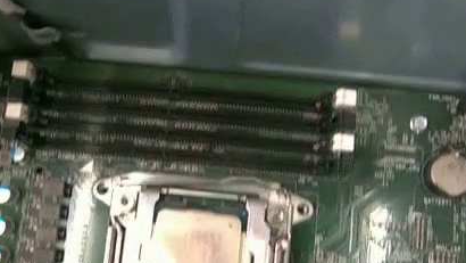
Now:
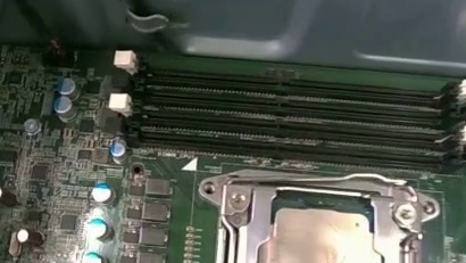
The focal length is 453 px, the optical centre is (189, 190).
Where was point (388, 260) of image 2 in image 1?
[257, 258]
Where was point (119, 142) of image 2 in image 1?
[20, 147]
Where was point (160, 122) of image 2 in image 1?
[61, 126]
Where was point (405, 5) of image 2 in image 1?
[267, 25]
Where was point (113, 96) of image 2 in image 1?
[9, 105]
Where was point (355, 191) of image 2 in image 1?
[232, 195]
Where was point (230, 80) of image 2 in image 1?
[126, 86]
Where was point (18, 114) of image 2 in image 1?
out of view
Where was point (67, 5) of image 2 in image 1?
out of view
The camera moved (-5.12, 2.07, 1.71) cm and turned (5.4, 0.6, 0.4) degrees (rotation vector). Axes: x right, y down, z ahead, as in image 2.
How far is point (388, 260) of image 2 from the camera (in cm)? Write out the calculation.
Same point in image 1: (257, 258)
Lens distortion: small
With the camera's turn undone = (257, 258) rotated by (-5.4, -0.6, -0.4) degrees = (254, 302)
Parallax in x = 254 - 388 = -134 px
Pixels from centre = 254 - 189 = 65 px
Depth = (focal length * move right - pixels from centre * move ahead) / parallax = (453 * (-5.12) - 65 * 1.71) / (-134) = (-2319.36 - 111.15) / (-134) = -2430.51 / (-134) = 18.1 cm
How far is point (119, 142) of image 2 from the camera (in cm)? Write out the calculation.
Same point in image 1: (20, 147)
Lens distortion: small
With the camera's turn undone = (20, 147) rotated by (-5.4, -0.6, -0.4) degrees = (15, 191)
Parallax in x = 15 - 119 = -104 px
Pixels from centre = 15 - 189 = -174 px
Depth = (focal length * move right - pixels from centre * move ahead) / parallax = (453 * (-5.12) - (-174) * 1.71) / (-104) = (-2319.36 - (-297.54)) / (-104) = -2021.82 / (-104) = 19.4 cm
